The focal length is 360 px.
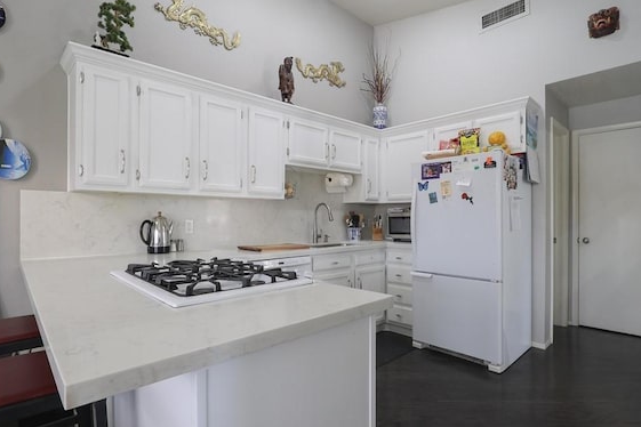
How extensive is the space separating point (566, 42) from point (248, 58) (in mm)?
2870

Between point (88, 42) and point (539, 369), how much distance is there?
402 cm

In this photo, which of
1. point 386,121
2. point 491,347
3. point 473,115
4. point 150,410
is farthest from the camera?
point 386,121

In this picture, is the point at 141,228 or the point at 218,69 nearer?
the point at 141,228

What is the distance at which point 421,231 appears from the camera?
125 inches

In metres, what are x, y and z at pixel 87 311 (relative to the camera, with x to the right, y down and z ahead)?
(-0.61, 0.26, 0.95)

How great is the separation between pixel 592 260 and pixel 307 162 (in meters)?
3.22

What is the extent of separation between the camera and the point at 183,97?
255 cm

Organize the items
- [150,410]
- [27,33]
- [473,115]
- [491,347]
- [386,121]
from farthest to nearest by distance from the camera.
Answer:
1. [386,121]
2. [473,115]
3. [491,347]
4. [27,33]
5. [150,410]

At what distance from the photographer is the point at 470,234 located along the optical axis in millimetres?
2857

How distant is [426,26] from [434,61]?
0.44 metres

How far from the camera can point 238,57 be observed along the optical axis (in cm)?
325

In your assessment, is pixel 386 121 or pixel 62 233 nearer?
pixel 62 233

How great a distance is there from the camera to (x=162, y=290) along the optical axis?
1.14 metres

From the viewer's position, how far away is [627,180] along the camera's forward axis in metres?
3.67

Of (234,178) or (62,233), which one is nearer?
(62,233)

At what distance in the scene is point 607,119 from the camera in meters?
3.79

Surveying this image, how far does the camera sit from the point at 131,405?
1174 millimetres

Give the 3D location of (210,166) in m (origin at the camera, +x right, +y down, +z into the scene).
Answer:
(-0.83, -0.36, 2.70)

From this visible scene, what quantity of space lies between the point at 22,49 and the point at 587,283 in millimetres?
5287

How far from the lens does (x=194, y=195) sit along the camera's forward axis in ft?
8.84

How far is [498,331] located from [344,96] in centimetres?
295

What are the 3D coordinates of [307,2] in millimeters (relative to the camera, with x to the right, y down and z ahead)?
(-136, -2265, 3832)
